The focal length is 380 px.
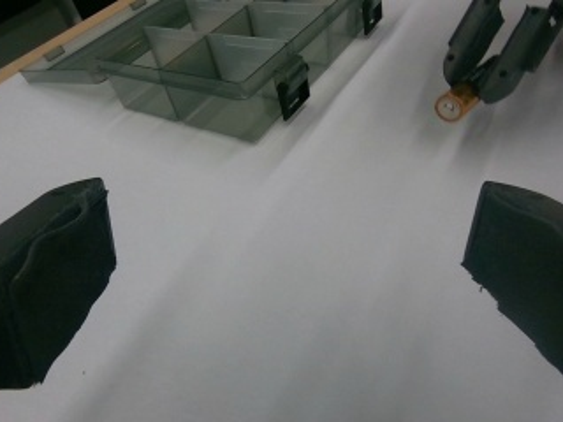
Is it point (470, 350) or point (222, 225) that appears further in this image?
point (222, 225)

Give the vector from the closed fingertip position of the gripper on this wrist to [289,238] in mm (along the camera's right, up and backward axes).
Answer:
(-1, -11, -69)

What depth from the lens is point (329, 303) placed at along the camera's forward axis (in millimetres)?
156

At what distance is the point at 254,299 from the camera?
0.529 feet

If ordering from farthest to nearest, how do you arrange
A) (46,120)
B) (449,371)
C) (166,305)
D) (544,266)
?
(46,120) → (166,305) → (449,371) → (544,266)

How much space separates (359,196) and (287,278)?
0.058 m

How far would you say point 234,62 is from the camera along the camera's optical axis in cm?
25.4

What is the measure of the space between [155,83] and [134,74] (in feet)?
0.061

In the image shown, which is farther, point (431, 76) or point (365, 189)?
point (431, 76)

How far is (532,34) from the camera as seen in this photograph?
0.561ft

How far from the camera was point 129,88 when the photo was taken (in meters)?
0.261

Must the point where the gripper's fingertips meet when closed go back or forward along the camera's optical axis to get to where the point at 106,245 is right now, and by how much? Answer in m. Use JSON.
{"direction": "back", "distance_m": 0.024}

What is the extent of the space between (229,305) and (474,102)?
5.85 inches

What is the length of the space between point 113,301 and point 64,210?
0.354 ft

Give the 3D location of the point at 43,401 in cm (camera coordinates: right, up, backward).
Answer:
(-9.3, -7.5, -14.3)

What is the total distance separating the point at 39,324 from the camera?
69mm

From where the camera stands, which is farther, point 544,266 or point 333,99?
point 333,99

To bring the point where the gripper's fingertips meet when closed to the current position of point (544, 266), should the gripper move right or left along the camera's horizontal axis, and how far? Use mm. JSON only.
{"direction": "right", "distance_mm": 44}

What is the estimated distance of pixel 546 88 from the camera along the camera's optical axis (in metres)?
0.229

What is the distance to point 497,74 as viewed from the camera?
18.2cm

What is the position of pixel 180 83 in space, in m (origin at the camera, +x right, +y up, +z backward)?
(-0.060, 0.075, -0.222)

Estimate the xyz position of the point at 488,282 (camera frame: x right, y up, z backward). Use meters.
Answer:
(0.046, -0.016, -0.086)

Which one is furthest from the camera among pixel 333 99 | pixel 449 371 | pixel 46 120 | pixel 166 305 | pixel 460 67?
pixel 46 120

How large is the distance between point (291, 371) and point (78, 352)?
0.296 feet

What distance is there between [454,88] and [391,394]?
5.69 inches

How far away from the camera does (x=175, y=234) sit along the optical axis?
0.193m

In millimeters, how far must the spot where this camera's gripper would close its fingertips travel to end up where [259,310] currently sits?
61
